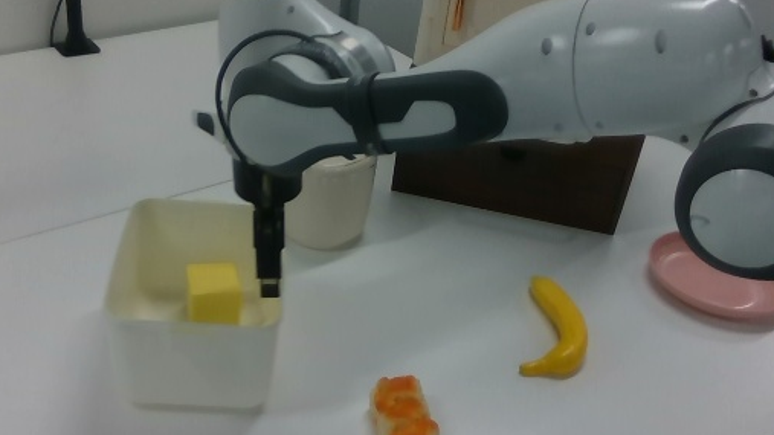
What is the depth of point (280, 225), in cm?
100.6
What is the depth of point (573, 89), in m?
0.676
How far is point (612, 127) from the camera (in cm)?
68.6
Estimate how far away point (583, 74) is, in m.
0.667
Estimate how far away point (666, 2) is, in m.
0.645
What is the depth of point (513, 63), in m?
0.687
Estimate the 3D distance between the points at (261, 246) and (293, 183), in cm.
7.4
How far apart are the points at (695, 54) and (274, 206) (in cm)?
47.5
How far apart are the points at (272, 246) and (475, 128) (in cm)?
32.7
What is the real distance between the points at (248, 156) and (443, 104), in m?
0.191
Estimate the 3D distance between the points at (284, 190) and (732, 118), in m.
0.464
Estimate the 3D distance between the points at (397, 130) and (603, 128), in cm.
15.5
